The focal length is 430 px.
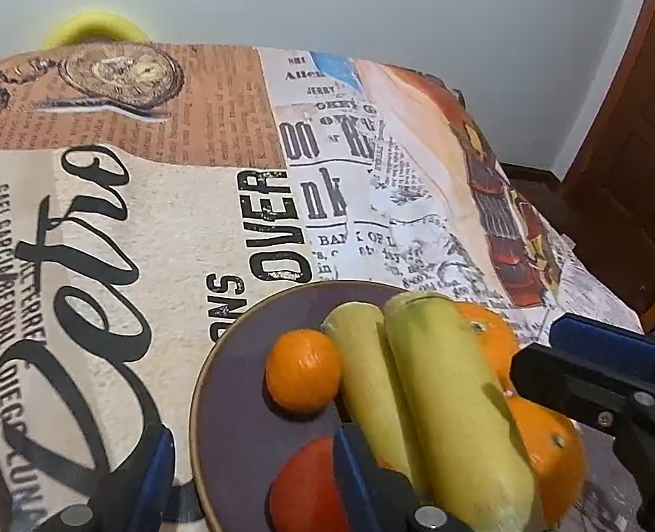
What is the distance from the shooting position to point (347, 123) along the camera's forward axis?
1.328 ft

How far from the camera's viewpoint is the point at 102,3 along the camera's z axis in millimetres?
848

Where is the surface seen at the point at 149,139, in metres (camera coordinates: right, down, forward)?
(-0.144, -0.110, 0.326)

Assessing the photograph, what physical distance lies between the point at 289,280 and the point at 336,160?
144mm

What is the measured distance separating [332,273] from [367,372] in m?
0.11

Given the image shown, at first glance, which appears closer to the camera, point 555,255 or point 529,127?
point 555,255

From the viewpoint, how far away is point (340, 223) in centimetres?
31.8

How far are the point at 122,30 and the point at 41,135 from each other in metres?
0.87

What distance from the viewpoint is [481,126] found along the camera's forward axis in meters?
1.68

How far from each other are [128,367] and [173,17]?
1.11 metres

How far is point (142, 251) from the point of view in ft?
0.81

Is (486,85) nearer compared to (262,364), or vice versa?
(262,364)

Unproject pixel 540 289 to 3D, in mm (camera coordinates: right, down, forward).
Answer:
(181, 14, 329)

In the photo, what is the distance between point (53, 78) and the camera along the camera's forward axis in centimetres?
31.2

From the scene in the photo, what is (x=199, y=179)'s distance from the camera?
0.32 meters

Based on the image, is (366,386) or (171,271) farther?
(171,271)

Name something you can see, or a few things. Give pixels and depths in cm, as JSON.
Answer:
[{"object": "red fruit", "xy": [303, 503], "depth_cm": 12.6}]

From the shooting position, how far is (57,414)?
0.15 m
